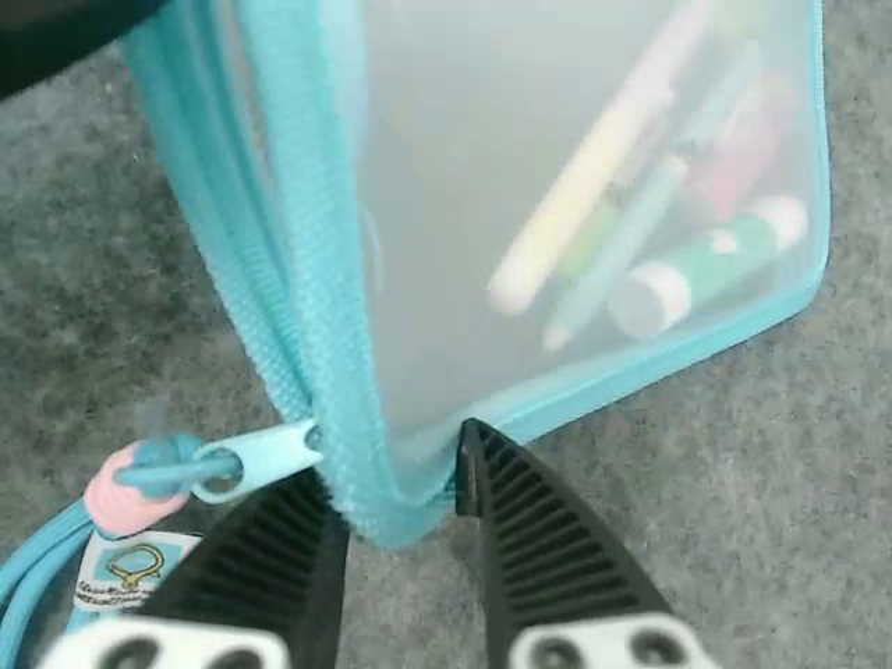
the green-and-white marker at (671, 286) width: 0.8 inches
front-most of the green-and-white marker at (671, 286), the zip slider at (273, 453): the zip slider
